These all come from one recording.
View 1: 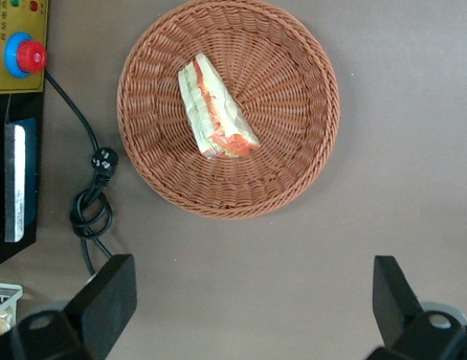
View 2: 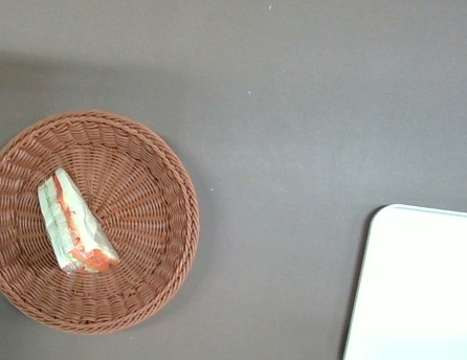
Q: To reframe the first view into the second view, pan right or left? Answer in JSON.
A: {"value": "right"}
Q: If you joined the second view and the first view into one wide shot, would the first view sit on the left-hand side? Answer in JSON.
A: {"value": "yes"}
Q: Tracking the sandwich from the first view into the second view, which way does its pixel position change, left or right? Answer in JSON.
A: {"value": "left"}
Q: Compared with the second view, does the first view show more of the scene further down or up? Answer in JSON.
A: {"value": "down"}
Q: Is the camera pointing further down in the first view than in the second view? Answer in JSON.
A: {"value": "yes"}
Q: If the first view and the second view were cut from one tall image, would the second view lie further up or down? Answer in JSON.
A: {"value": "up"}
